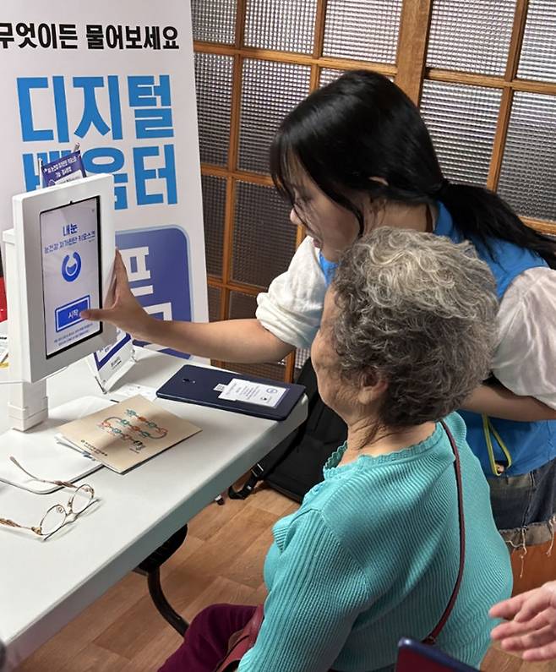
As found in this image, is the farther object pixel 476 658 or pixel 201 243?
pixel 201 243

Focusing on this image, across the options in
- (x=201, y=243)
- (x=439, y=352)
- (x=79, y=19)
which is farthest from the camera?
(x=201, y=243)

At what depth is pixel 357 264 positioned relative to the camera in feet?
3.94

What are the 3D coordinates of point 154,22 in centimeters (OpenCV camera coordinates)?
(-37, -94, 265)

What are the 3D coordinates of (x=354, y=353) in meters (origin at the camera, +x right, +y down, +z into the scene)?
(0.10, 0.02, 1.19)

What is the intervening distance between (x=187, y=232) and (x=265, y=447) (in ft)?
4.21

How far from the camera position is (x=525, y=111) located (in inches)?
104

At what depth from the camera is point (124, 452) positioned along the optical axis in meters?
1.59

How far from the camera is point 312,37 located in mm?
2900

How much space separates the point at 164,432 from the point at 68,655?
0.94 metres

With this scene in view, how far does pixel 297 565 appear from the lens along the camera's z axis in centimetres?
115

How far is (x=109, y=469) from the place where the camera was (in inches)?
61.2

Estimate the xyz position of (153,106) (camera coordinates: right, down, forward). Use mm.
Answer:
(-381, -701, 2691)

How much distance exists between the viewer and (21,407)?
5.37ft

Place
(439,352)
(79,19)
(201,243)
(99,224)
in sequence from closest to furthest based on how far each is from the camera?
(439,352) → (99,224) → (79,19) → (201,243)

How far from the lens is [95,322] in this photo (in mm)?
1654

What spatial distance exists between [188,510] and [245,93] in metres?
1.93

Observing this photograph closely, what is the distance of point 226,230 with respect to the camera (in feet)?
10.6

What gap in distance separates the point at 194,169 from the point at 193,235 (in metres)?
0.21

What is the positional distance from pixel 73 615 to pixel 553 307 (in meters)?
0.95

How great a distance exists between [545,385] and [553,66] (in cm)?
136

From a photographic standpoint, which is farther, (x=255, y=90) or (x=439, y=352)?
(x=255, y=90)

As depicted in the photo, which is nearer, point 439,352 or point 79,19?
point 439,352
